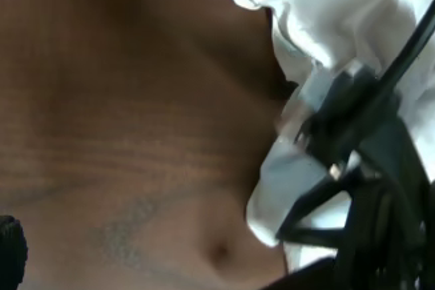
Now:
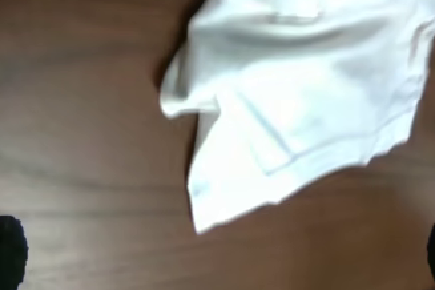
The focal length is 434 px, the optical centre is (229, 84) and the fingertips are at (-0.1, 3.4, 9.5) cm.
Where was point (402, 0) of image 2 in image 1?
[418, 121]
